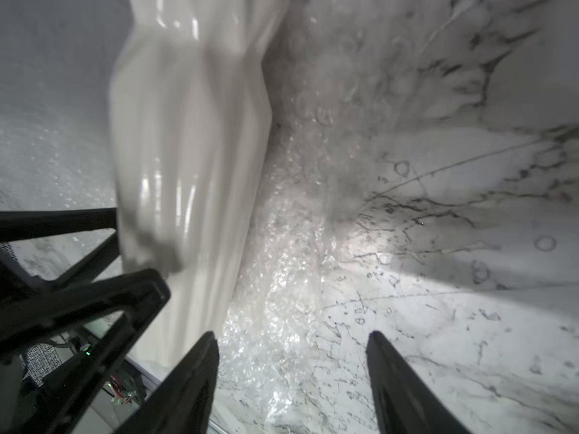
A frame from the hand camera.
Is the spot at (382,387) more than 20 cm from where the picture was taken?
Answer: No.
Say the depth of the spot at (408,95).
Answer: About 9.0 cm.
How much distance separates the camera from the spot at (161,392)?
Answer: About 6.8 cm.
Depth reading at the spot at (325,276)?
Answer: About 13.7 cm.
So how far away from us is the spot at (274,364) in this picture?
Answer: About 18.7 cm.
Camera distance of the spot at (553,221)?
Answer: About 8.3 cm.
Is the spot at (518,101) more than 18 cm from where the picture was taken?
Answer: No.
